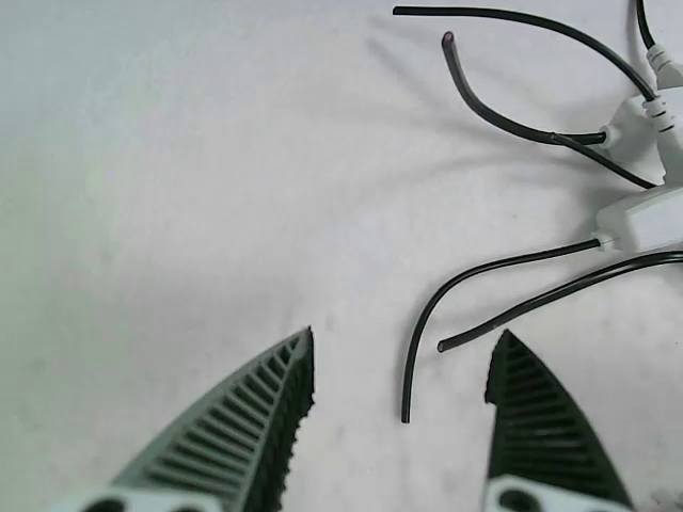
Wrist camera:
Prompt: Find the depth of the white counter at pixel (160, 159). A rough figure will do. Don't use digits.
Response: twenty centimetres

Prompt: I'd like the distance from the camera to the surface at (494, 56). A rough figure will do. Don't use digits.
Response: twenty-three centimetres

Prompt: Of the surface at (529, 46) and the surface at (654, 299), which one is farther from the camera?
Response: the surface at (529, 46)

